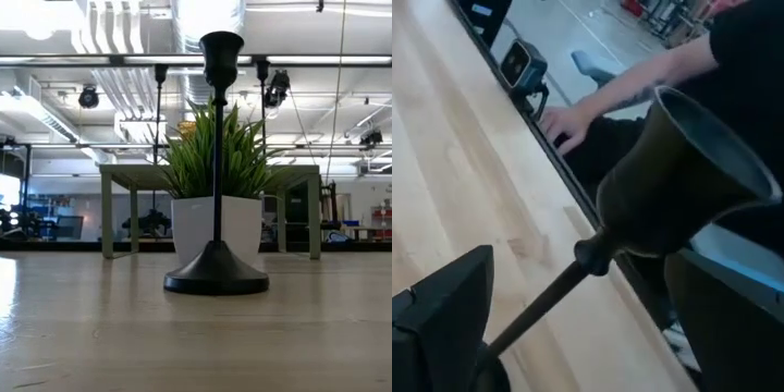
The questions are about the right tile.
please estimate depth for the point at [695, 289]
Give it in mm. 93 millimeters
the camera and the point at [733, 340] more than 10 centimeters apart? nope
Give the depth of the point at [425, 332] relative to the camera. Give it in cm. 5.8 centimeters
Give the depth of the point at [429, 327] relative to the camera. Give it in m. 0.059 meters
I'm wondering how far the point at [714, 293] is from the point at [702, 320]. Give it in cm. 1.0 centimeters
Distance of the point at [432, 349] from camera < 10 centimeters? yep
